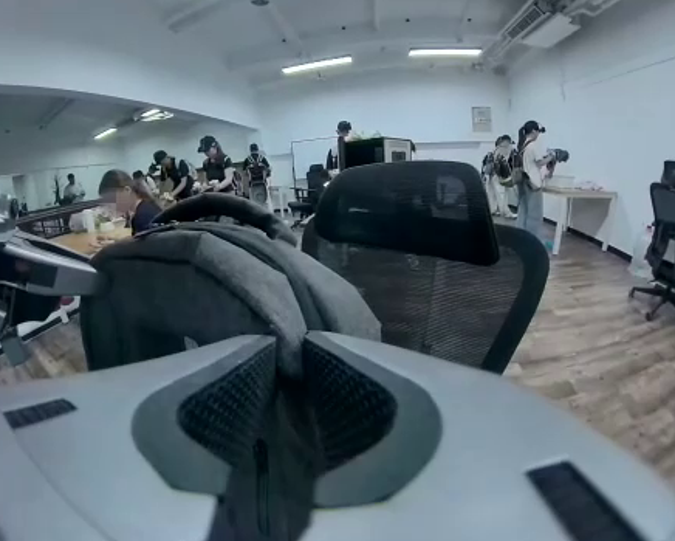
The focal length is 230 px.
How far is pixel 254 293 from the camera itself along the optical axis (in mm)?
115

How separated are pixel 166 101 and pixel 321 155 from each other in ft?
11.47

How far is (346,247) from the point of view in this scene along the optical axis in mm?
541

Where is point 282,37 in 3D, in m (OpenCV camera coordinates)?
(-0.814, -4.130, 2.850)

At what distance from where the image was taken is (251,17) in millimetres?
2135

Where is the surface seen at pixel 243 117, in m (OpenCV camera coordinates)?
(-1.998, -3.366, 4.159)

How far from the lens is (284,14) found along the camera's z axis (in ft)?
7.30

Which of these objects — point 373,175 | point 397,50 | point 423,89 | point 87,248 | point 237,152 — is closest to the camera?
point 373,175

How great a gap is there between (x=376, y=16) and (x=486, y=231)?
172.08 inches

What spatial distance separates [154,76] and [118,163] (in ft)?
16.31

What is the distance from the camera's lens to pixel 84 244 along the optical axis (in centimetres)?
103.0

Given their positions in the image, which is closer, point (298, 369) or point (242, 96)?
point (298, 369)

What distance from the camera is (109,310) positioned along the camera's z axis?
0.504 ft

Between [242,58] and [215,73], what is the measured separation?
0.71 m

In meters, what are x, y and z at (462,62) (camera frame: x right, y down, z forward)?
(2.908, -4.158, 3.615)

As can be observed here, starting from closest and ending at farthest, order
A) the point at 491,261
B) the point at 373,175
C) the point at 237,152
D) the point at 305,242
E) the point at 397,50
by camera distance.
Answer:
1. the point at 491,261
2. the point at 373,175
3. the point at 305,242
4. the point at 397,50
5. the point at 237,152

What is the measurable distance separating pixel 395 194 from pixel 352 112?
5.25 m

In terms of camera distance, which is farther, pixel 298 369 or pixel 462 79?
pixel 462 79

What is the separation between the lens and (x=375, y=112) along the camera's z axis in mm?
4446

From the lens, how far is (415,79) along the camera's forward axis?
4.03m

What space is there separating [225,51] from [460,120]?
202.38 inches

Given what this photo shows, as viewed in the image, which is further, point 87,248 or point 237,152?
point 237,152

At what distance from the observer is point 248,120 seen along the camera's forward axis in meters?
4.36
